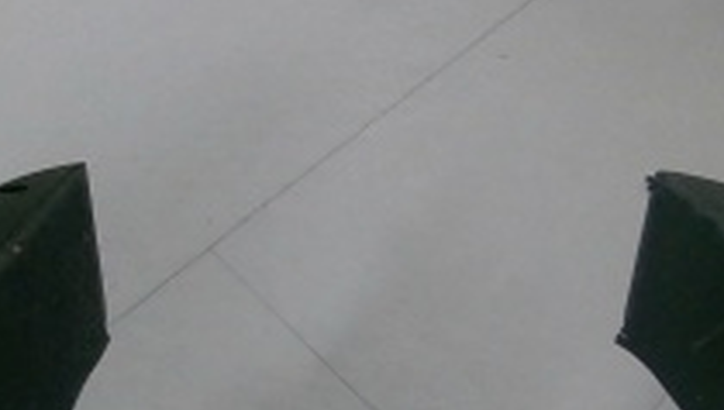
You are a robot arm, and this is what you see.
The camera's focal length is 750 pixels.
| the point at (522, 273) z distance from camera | 17 cm. |
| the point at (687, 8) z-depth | 22 cm. |
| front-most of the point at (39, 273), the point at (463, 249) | The point at (39, 273). |
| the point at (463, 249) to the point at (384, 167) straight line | 3 cm. |
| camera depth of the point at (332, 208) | 17 cm. |
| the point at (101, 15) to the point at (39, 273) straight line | 13 cm. |
